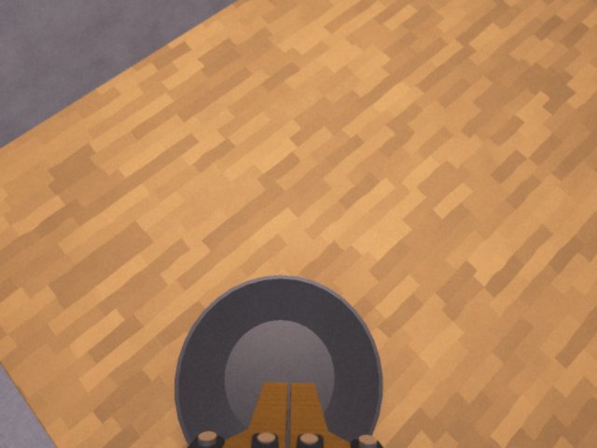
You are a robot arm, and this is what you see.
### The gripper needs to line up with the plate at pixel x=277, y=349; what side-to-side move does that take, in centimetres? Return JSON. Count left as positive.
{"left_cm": 1.2}

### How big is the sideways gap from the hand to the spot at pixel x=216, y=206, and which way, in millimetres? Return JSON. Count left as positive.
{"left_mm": 70}

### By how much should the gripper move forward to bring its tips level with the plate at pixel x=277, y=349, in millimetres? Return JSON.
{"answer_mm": 182}

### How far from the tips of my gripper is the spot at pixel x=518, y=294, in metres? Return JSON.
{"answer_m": 0.292}

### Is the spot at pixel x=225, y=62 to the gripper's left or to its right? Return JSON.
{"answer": "left"}

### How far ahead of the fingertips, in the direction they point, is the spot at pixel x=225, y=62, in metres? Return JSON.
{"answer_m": 0.272}

